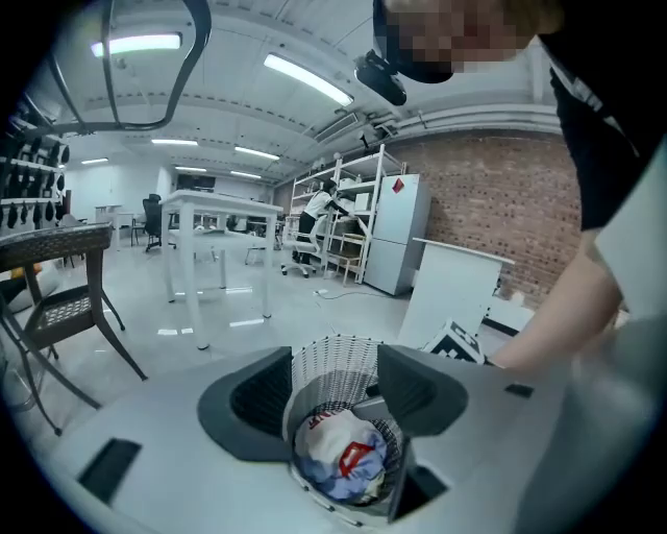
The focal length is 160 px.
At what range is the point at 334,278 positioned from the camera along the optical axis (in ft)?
7.635

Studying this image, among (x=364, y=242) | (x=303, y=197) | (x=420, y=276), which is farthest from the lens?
(x=303, y=197)

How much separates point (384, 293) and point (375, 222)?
0.978 meters

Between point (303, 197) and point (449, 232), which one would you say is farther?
point (303, 197)

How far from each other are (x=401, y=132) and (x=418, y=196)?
4.697 feet

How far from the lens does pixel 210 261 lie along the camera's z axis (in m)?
2.114

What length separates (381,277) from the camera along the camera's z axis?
6.750 feet

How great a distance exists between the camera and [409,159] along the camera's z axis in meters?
2.200

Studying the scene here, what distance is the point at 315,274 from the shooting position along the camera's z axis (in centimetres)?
240.4

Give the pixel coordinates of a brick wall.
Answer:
(490,198)

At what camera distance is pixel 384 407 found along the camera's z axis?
0.183m

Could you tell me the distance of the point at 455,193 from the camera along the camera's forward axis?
1722mm

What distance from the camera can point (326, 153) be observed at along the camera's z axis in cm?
383.3

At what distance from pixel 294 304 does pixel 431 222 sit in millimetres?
2151

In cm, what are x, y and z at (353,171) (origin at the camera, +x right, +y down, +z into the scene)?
(32.6, -184.4, 265.4)

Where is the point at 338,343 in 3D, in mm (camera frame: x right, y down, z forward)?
(5, 219, 438)

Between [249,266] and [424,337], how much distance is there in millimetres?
2412

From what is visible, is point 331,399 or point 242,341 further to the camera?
point 242,341
